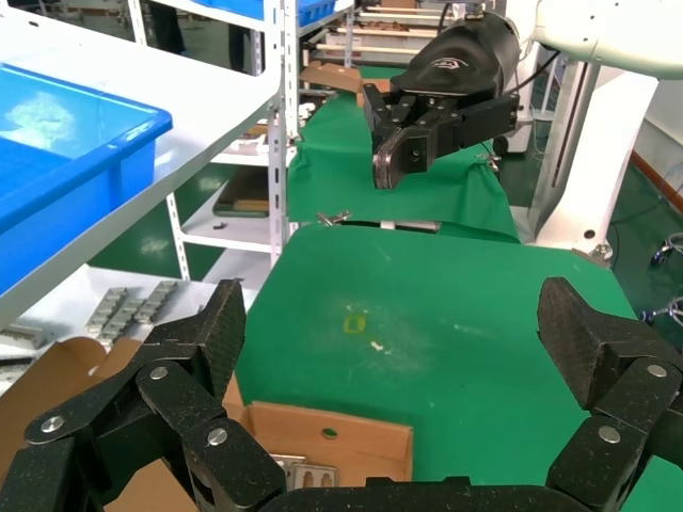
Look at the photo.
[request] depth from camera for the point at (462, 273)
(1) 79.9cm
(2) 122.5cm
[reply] 1
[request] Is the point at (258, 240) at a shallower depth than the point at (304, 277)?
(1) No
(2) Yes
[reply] 1
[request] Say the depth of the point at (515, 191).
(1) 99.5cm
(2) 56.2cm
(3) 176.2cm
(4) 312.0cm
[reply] 4
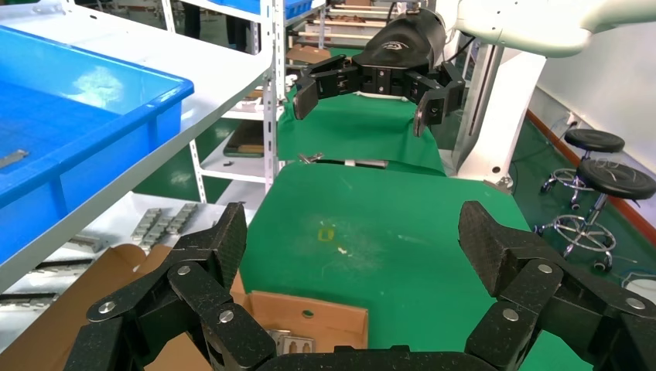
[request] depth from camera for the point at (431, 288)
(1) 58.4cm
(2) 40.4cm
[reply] 1
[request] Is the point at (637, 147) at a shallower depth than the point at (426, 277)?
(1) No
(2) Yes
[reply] 1
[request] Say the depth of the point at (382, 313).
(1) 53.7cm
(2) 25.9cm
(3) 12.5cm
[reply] 1
